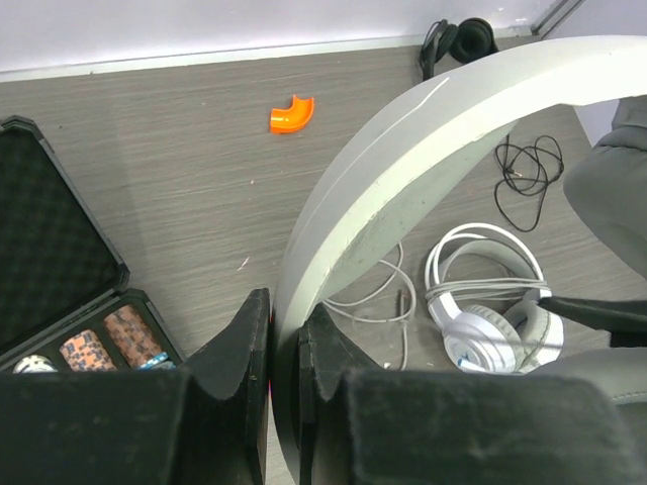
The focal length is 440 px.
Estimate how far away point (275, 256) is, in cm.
61.8
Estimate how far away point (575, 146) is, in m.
0.79
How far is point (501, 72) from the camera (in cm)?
9.1
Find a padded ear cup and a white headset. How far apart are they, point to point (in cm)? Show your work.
Padded ear cup: at (529, 318), depth ≈ 58.1 cm
White headset: at (501, 344), depth ≈ 54.1 cm
Gap in the image plane ≈ 6.1 cm
Depth gap = 58.1 - 54.1 = 4.0 cm
Distance = sqrt(gap in the image plane^2 + depth gap^2) = sqrt(6.1^2 + 4.0^2) = 7.3 cm
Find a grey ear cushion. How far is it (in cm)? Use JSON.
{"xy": [644, 206], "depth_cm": 12.4}
